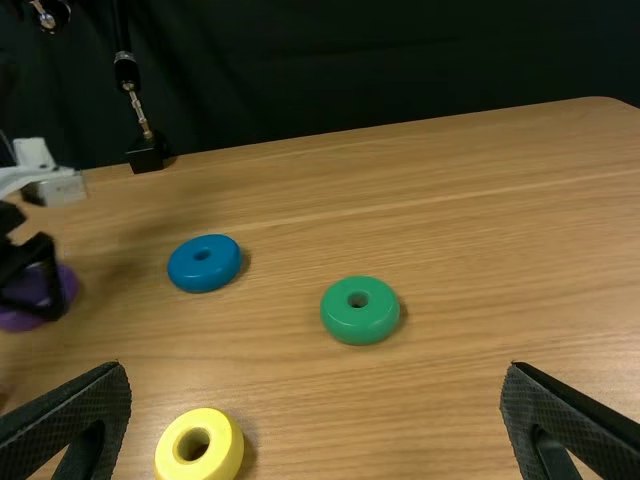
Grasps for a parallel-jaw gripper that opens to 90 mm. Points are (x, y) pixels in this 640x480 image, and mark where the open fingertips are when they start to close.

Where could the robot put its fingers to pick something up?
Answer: [[307, 320], [413, 313]]

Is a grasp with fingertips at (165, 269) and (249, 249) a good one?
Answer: Yes

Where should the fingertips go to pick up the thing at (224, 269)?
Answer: [[159, 285], [251, 251]]

